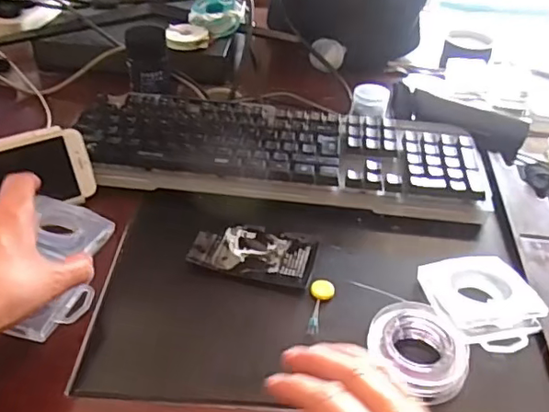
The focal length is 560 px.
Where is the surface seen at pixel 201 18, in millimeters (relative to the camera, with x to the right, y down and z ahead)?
(-97, -251, 751)

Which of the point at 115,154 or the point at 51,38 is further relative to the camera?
the point at 51,38

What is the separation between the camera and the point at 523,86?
2.231 ft

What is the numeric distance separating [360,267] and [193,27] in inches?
16.89

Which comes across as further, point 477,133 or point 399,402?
point 477,133

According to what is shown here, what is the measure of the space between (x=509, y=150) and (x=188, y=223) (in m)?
0.374

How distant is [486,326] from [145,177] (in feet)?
1.107

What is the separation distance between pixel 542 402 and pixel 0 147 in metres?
0.491

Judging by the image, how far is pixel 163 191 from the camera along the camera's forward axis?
21.30 inches

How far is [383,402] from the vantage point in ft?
0.968

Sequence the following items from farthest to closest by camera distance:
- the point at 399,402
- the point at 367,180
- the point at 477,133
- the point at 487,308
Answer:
the point at 477,133, the point at 367,180, the point at 487,308, the point at 399,402

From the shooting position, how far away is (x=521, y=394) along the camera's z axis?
0.406 meters

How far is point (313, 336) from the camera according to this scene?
1.415 ft

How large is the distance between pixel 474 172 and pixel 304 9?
369 mm

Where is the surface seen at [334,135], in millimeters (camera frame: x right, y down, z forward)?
(64, -75, 597)

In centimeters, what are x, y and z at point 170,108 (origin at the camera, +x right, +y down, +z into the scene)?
(-11.6, -10.8, 62.3)

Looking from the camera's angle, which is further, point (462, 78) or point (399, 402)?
point (462, 78)

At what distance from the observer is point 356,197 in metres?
0.545

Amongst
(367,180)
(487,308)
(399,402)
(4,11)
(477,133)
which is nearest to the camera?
(399,402)

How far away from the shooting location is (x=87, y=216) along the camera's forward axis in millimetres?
509

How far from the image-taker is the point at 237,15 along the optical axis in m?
0.762

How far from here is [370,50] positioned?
81.4cm

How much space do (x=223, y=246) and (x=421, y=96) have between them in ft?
1.053
